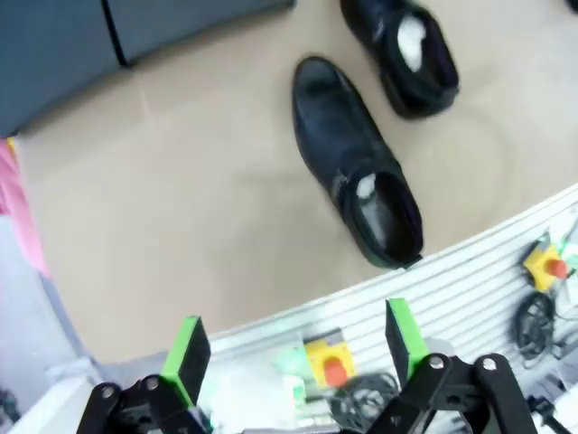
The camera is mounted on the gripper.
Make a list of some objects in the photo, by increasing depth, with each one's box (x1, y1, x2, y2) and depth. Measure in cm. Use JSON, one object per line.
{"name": "black leather shoe", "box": [340, 0, 459, 118], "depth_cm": 31.7}
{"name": "black leather shoe", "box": [293, 57, 423, 268], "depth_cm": 34.2}
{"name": "coiled black cable", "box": [328, 373, 399, 433], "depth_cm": 56.8}
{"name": "coiled black cable", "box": [514, 292, 555, 363], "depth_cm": 57.0}
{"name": "pink cloth", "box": [0, 139, 50, 278], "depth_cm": 74.0}

